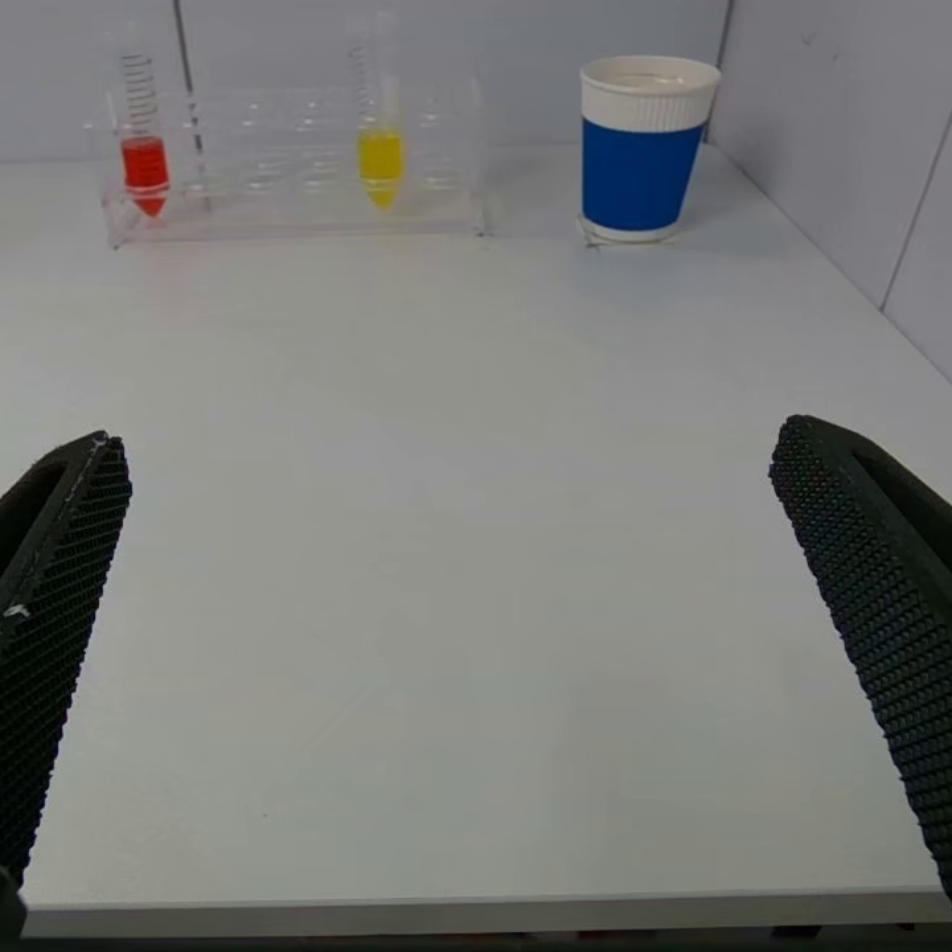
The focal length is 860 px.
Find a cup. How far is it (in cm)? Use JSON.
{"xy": [645, 90], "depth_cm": 45.9}
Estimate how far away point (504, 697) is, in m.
0.26
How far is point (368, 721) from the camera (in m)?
0.26
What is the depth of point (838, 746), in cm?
24.3
